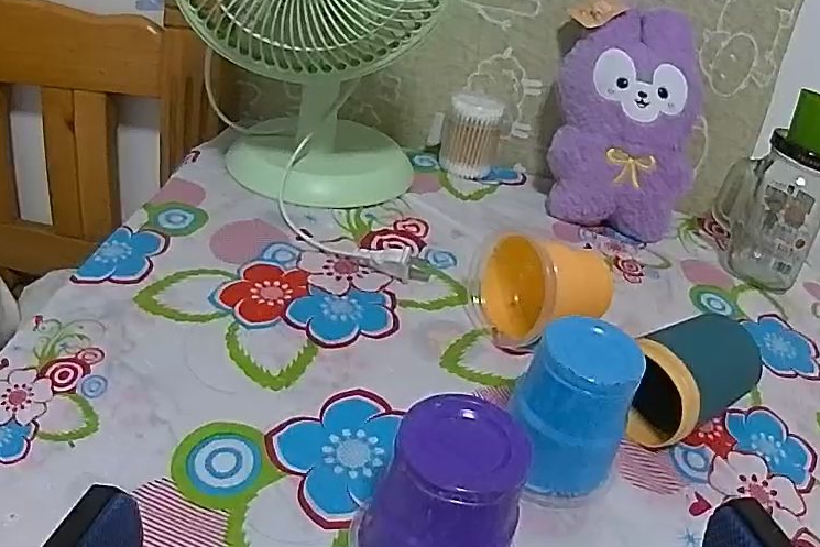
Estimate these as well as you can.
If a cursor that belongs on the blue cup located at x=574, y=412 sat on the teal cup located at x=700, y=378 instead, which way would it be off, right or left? right
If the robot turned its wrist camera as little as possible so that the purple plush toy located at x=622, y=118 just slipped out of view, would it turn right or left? left
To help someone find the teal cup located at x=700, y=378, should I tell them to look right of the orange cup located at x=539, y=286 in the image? yes
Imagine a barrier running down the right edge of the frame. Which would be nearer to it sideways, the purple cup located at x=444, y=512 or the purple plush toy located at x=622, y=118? the purple plush toy
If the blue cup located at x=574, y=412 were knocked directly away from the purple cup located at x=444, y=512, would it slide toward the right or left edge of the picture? right
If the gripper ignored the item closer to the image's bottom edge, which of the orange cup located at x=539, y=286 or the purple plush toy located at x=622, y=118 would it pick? the purple plush toy
